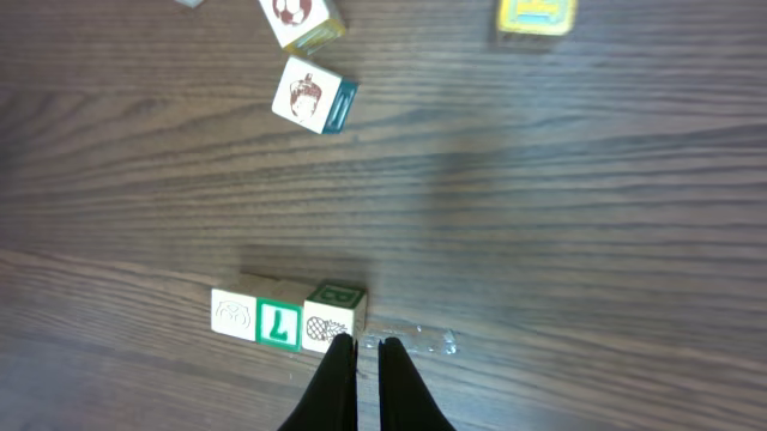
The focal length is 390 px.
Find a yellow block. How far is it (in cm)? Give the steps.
Position in the image: (533, 17)
Opposite edges: (499, 17), (573, 17)
Apparent span = 573 - 499 = 74 px
True span ≈ 3.1 cm
Depth = focal length · true span / apparent span = 390 · 3.1 / 74 = 16.3 cm
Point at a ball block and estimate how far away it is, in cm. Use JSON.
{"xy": [337, 303], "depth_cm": 22.2}
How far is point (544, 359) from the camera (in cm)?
22.7
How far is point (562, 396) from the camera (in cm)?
22.9
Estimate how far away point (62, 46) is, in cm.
26.3
